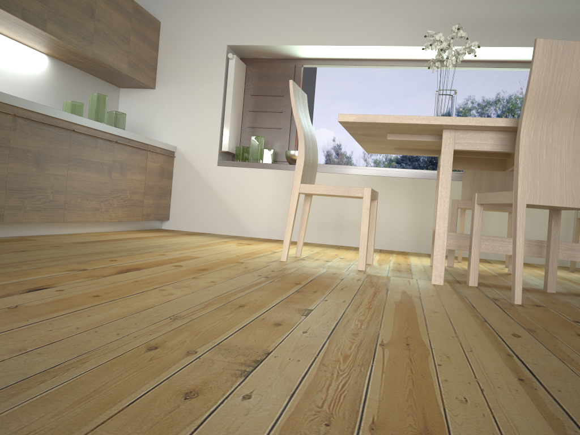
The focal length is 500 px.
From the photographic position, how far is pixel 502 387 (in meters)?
0.93

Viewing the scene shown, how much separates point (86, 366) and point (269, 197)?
3.76 meters

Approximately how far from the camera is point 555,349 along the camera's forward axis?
4.12 feet

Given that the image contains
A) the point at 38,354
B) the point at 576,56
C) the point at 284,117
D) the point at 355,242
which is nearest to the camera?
the point at 38,354

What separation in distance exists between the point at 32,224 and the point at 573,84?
9.86 feet

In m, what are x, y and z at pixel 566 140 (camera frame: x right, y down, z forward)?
(1.09, -0.25, 1.98)

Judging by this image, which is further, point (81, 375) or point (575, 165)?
point (575, 165)

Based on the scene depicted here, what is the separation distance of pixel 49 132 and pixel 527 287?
2869 mm

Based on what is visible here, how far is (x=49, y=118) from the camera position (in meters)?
3.10

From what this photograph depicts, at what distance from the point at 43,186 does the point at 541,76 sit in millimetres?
2773

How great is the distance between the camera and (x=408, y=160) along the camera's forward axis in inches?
188

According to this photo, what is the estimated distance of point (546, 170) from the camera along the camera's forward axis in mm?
1971

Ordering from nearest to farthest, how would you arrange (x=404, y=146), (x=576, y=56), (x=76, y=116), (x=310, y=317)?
(x=310, y=317) < (x=576, y=56) < (x=404, y=146) < (x=76, y=116)

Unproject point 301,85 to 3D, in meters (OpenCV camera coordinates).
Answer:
(0.12, -1.16, 5.01)

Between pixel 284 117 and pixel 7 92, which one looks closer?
pixel 7 92

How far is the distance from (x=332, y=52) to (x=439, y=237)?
9.49ft

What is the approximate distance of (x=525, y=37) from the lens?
13.7 feet

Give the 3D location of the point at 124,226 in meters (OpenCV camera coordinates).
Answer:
(-1.38, 0.20, 4.17)

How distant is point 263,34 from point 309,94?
29.1 inches

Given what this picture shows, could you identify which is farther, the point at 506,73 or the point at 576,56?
the point at 506,73

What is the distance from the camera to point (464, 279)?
2.60 metres

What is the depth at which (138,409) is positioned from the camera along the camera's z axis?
27.8 inches

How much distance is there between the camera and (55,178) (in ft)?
10.5
